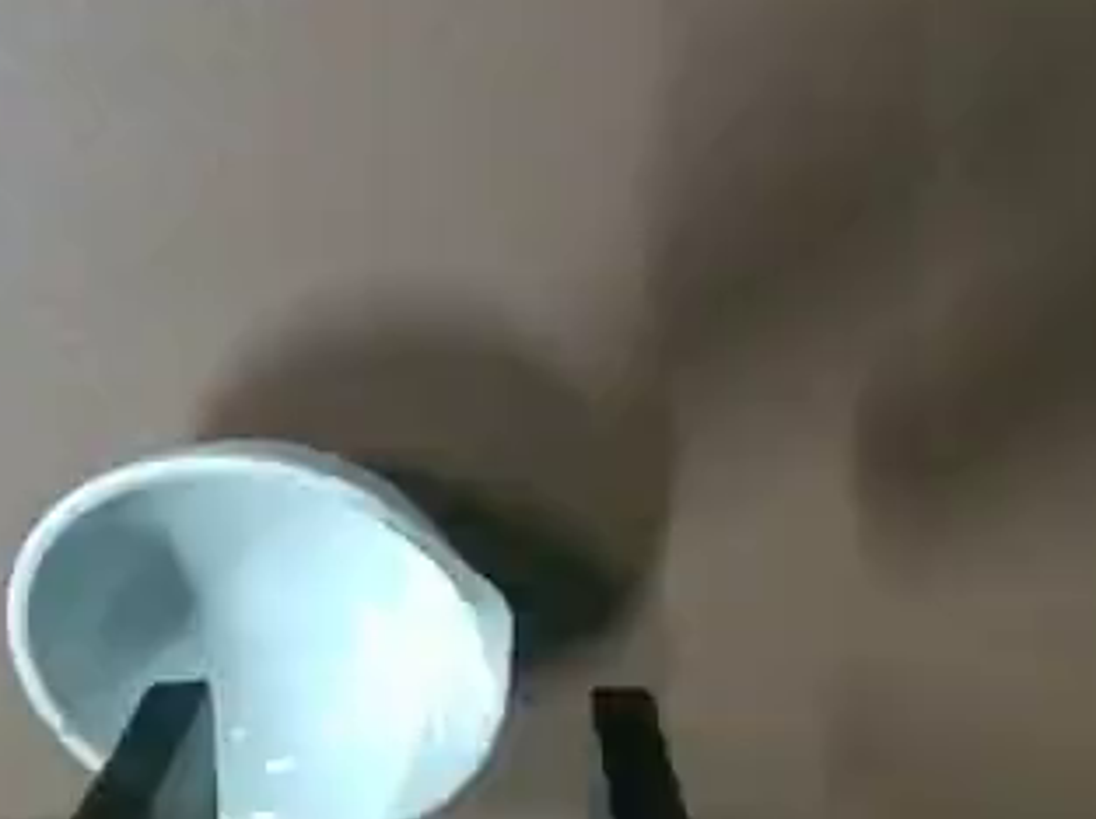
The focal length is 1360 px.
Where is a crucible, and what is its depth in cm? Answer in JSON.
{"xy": [351, 652], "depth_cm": 18.3}
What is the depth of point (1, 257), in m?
0.17
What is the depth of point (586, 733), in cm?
19.9
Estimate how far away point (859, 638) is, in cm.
18.4
